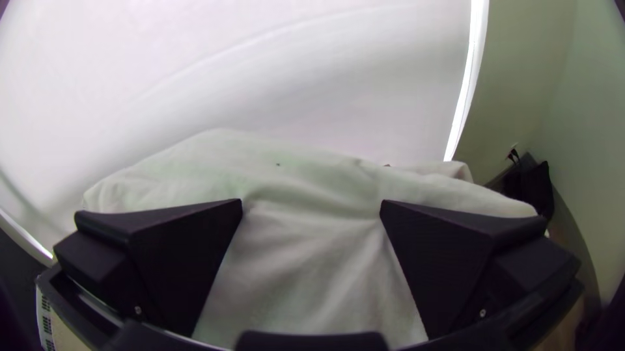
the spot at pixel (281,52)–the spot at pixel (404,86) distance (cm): 22
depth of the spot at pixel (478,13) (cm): 27
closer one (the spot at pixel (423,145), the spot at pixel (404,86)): spot at pixel (404,86)
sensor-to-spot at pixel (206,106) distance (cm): 28
